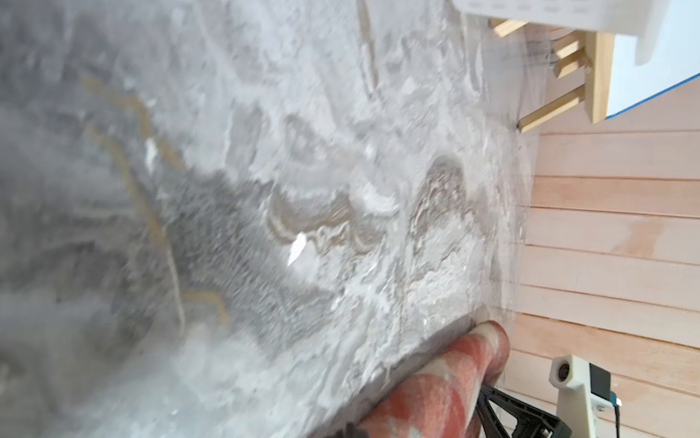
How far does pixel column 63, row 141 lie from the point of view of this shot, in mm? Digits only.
74
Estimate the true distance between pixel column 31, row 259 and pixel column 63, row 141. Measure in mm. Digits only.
22
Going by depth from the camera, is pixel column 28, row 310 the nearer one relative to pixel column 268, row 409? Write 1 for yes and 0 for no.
1
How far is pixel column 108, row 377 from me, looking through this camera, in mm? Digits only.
84
